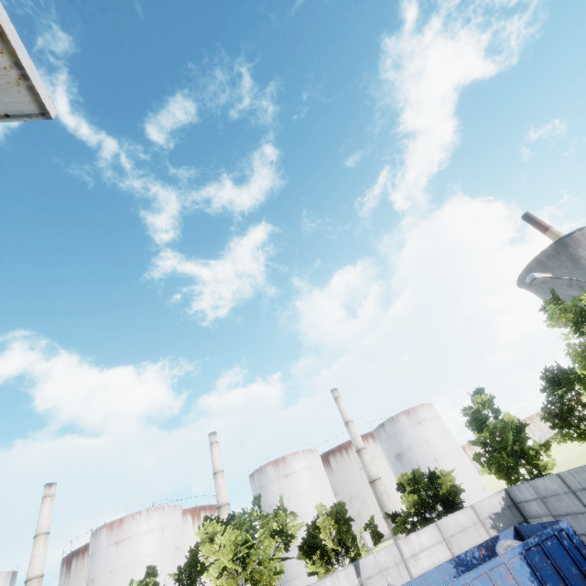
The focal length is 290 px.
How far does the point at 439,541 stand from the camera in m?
18.9

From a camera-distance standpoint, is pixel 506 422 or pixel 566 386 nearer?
pixel 566 386

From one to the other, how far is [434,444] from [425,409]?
5965mm

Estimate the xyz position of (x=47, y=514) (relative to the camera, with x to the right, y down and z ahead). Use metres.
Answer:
(-36.42, 32.76, 43.41)

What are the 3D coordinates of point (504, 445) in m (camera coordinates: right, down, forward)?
(15.88, 11.47, 22.05)

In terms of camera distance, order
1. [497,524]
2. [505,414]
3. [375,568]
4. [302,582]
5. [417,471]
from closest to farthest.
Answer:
1. [375,568]
2. [497,524]
3. [505,414]
4. [417,471]
5. [302,582]

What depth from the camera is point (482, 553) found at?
16.4m

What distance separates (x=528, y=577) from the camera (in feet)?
41.7

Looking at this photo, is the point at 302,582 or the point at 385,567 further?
the point at 302,582

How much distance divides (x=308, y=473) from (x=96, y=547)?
3180 centimetres

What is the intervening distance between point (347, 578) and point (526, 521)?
12.6 m

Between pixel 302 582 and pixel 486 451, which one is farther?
pixel 302 582

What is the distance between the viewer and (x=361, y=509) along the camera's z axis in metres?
75.1

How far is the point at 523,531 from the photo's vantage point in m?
16.6

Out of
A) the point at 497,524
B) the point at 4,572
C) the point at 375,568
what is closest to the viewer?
the point at 375,568

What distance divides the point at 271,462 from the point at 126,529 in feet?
72.7

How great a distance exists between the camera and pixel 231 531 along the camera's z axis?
814 inches

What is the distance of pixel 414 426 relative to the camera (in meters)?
52.0

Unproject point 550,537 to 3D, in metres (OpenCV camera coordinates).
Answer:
(11.94, 11.35, 13.58)

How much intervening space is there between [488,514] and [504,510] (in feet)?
4.05

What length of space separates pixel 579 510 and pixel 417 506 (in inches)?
382

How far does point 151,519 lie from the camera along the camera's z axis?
43.9m

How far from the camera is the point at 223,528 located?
21359mm
